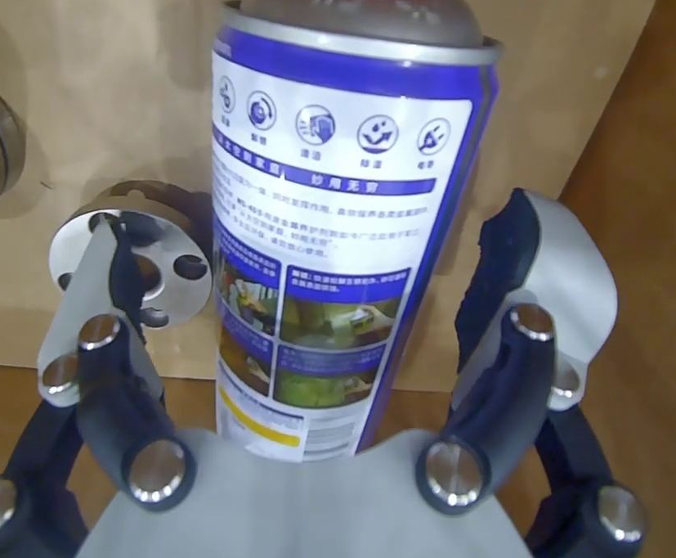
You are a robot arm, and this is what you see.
Input: Is the spot at (x=248, y=334) further back in the scene than the spot at (x=80, y=250)?
a. No
b. Yes
Output: a.
Input: Estimate how far the spot at (x=172, y=381) lies from the spot at (x=572, y=418) in the physical scene.
a. 26 cm
b. 19 cm
Output: b.
Input: When you look at this picture and think about how far things are from the camera, which would you say is nearer, the cylindrical spray can at (x=335, y=179) or the spot at (x=460, y=227)?
a. the cylindrical spray can at (x=335, y=179)
b. the spot at (x=460, y=227)
Output: a.
Input: Which of the spot at (x=641, y=43) or the spot at (x=572, y=418) is the shorter distance from the camera?
a. the spot at (x=572, y=418)
b. the spot at (x=641, y=43)
Output: a.
Input: Now find how far the cylindrical spray can at (x=335, y=179) is from the spot at (x=585, y=56).
a. 18 cm
b. 11 cm
c. 7 cm
d. 4 cm
Output: b.
Input: I'd like to know the distance between the spot at (x=460, y=227) and the spot at (x=248, y=334).
a. 2 cm
b. 10 cm
c. 5 cm
Output: b.
